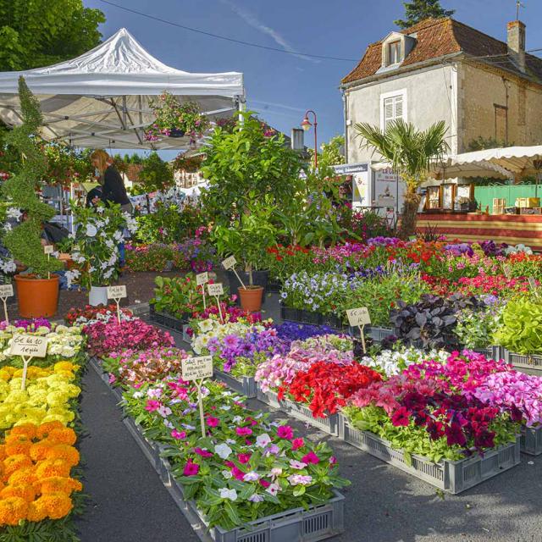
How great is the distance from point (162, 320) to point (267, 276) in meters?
1.96

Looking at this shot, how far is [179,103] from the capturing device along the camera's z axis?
828 cm

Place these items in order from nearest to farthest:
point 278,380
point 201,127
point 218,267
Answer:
point 278,380 < point 201,127 < point 218,267

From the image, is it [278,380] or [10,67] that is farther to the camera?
[10,67]

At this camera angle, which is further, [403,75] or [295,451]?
[403,75]

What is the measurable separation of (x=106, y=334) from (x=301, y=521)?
305 centimetres

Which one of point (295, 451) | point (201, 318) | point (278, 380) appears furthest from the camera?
point (201, 318)

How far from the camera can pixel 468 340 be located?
493 cm

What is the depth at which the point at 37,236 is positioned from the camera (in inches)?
259

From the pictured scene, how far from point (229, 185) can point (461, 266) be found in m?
3.56

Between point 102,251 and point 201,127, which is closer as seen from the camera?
point 102,251

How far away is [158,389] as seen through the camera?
337 cm

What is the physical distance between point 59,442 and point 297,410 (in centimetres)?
184

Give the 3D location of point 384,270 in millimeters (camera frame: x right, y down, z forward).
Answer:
(1505, -6, 7035)

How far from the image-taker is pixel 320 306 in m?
6.32

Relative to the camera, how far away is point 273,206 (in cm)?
736

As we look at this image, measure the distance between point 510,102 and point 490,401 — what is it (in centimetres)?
2102

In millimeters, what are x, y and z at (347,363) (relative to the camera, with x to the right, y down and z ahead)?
(586, 710, 4043)

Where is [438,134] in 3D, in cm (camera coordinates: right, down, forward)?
(382, -312, 1206)

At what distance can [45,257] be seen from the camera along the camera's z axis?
6.57 metres

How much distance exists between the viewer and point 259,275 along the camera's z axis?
7.97 meters

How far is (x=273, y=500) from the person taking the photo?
229 cm

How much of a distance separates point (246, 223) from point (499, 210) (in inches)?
369
